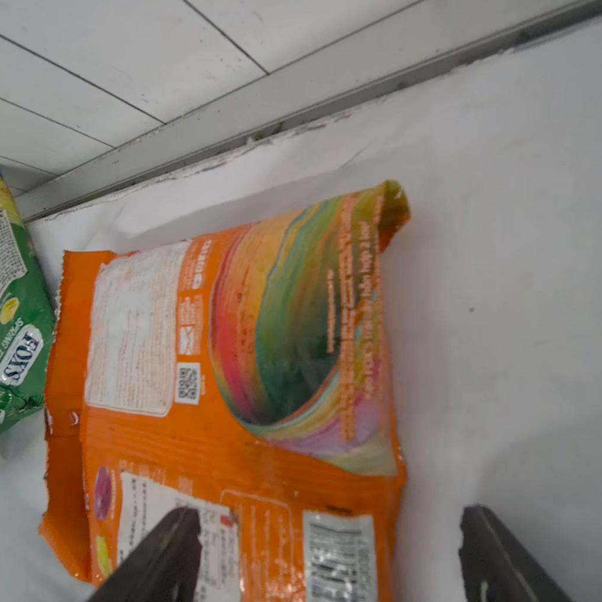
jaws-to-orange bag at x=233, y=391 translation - Left 2.8 centimetres; up 1.6 centimetres; forward 2.8 centimetres
